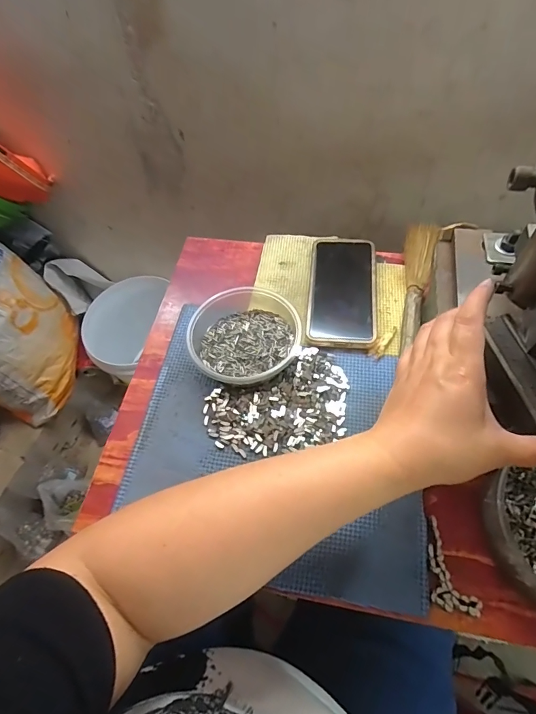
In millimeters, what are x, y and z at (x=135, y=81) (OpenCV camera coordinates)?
(-207, -430, 617)

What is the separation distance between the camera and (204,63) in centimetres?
54.9

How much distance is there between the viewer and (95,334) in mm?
1032

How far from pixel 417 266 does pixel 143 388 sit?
1.146 feet

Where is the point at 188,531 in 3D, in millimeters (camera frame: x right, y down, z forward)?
(-49, 107, 242)

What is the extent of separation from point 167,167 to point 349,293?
0.48 metres

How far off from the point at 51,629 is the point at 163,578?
2.29 inches

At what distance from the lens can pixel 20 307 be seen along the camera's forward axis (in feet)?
2.85

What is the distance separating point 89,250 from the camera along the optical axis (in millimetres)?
1070

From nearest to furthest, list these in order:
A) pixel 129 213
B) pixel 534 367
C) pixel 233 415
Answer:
pixel 534 367 < pixel 233 415 < pixel 129 213

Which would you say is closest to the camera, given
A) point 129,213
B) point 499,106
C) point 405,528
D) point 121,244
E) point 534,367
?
point 534,367

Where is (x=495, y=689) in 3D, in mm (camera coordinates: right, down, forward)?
(399, 582, 692)

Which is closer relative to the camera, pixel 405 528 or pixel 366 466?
pixel 366 466

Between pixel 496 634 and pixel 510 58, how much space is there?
552 millimetres

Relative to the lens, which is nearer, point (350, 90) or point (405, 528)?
point (405, 528)

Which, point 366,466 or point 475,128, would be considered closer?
point 366,466

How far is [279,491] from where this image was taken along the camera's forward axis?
25.5 centimetres

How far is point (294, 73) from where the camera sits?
1.716 ft

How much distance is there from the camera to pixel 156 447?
392 mm

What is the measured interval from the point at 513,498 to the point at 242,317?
0.31 m

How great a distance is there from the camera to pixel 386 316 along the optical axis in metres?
0.45

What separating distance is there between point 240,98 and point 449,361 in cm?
51.9

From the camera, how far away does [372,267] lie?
1.571 feet
